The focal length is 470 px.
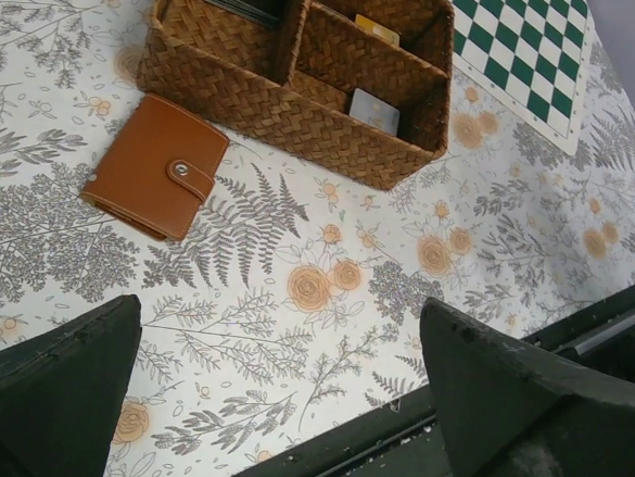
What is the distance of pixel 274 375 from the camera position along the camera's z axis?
363 mm

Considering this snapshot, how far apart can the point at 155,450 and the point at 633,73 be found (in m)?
0.84

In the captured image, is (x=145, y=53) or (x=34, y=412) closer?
(x=34, y=412)

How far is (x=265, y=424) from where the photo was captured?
13.75 inches

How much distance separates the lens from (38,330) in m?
0.30

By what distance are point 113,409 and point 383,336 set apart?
32.3 cm

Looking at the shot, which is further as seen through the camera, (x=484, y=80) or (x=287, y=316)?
(x=484, y=80)

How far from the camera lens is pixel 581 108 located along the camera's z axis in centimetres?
67.9

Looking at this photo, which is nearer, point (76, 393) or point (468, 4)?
point (76, 393)

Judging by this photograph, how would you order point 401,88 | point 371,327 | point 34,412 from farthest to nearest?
point 401,88, point 371,327, point 34,412

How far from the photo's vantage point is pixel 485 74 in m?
0.60

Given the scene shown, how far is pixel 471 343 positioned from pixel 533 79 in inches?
25.11

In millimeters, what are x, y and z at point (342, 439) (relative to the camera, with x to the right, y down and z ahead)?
(19, 162, 375)

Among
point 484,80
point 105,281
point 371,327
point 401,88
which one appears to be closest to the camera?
point 105,281

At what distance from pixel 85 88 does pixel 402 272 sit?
319mm

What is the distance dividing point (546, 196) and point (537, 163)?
0.141 ft

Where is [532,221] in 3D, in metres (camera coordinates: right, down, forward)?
(0.248, -0.020, 0.561)

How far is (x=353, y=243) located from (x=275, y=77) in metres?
0.16

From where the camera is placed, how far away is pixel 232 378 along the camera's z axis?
34.7 centimetres

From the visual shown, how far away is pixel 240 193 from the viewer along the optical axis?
1.299 ft

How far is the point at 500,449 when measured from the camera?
0.09m

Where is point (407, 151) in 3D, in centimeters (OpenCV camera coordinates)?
(7.5, -7.3, 40.0)

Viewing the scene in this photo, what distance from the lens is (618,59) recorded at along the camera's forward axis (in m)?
0.76
